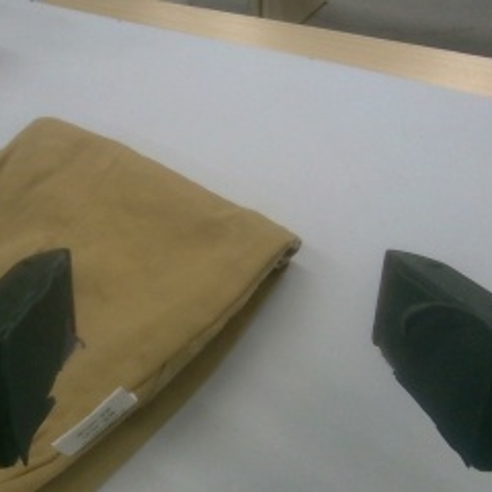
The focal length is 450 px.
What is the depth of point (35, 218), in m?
0.23
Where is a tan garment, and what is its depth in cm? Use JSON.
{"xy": [177, 253], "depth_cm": 20.3}
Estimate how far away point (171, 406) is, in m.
0.17
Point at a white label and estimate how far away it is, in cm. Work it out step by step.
Location: (119, 402)
Edges: (59, 452), (129, 394)
Apparent size = √((129 − 59)² + (452 − 394)²) = 91 px
True size ≈ 2.6 cm
Depth = focal length × true size ÷ apparent size = 450 × 2.6 ÷ 91 = 12.9 cm
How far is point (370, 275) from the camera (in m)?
0.20
